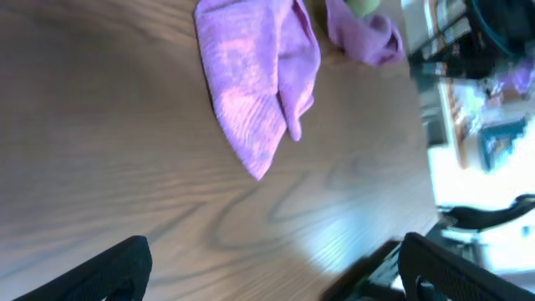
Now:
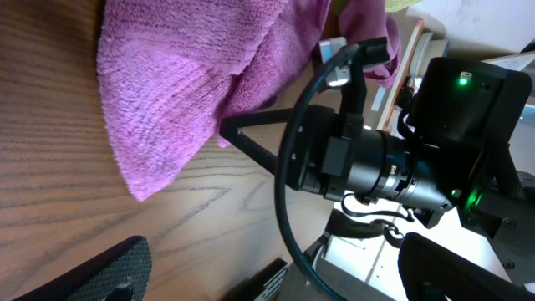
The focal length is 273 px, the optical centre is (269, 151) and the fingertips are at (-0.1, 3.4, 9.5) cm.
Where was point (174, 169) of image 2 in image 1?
[268, 158]
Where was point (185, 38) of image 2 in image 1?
[243, 86]
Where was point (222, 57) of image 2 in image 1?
[262, 87]
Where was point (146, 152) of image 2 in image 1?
[250, 149]
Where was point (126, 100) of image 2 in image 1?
[231, 126]
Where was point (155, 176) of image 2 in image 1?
[260, 161]
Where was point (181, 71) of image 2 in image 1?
[249, 105]
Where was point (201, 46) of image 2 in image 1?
[251, 86]
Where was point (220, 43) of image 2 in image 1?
[259, 81]
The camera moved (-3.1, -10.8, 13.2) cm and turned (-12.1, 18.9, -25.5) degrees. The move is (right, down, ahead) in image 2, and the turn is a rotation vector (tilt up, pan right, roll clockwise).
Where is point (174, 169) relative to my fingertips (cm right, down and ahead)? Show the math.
Same point in image 1: (268, 158)
Lens distortion: small
Corrected for the turn = (268, 158) rotated by (12.1, -18.9, 25.5) degrees = (187, 78)
Shift in y = 78 - 169 = -91 px
Pixels from centre = 78 - 151 = -73 px
Depth = (focal length * move down - pixels from centre * move ahead) / shift = (273 * (-10.8) - (-73) * 13.2) / (-91) = (-2948.4 - (-963.6)) / (-91) = -1984.8 / (-91) = 21.8 cm
Right of the camera = (x - centre x) * depth / focal length = (174 - 269) * 21.8 / 273 = -7.6 cm
Down from the camera = (y - centre y) * depth / focal length = (169 - 151) * 21.8 / 273 = 1.4 cm
Offset = (right, down, depth) - fingertips = (-7.6, 1.4, 21.8) - (-0.1, 3.4, 9.5) = (-7.5, -2.0, 12.3) cm
Between the fingers? no
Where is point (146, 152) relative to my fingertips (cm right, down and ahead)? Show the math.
Same point in image 1: (250, 149)
Lens distortion: small
Corrected for the turn = (250, 149) rotated by (12.1, -18.9, 25.5) degrees = (172, 59)
Shift in y = 59 - 152 = -93 px
Pixels from centre = 59 - 151 = -92 px
Depth = (focal length * move down - pixels from centre * move ahead) / shift = (273 * (-10.8) - (-92) * 13.2) / (-93) = (-2948.4 - (-1214.4)) / (-93) = -1734 / (-93) = 18.6 cm
Right of the camera = (x - centre x) * depth / focal length = (146 - 269) * 18.6 / 273 = -8.4 cm
Down from the camera = (y - centre y) * depth / focal length = (152 - 151) * 18.6 / 273 = 0.1 cm
Offset = (right, down, depth) - fingertips = (-8.4, 0.1, 18.6) - (-0.1, 3.4, 9.5) = (-8.3, -3.3, 9.1) cm
Between the fingers? no
